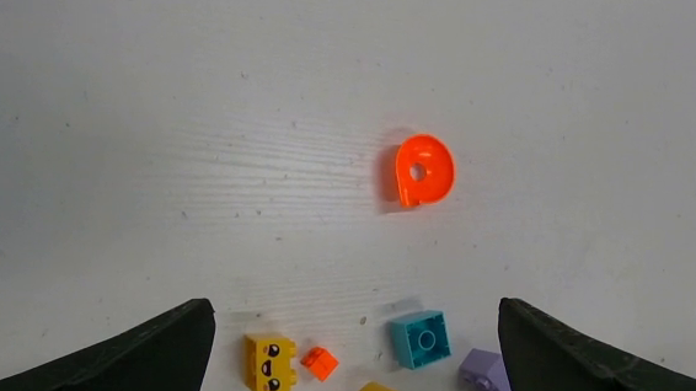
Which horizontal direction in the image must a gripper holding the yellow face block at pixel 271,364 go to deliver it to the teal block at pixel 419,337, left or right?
Right
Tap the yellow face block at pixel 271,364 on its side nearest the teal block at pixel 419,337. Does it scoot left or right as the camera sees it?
Left
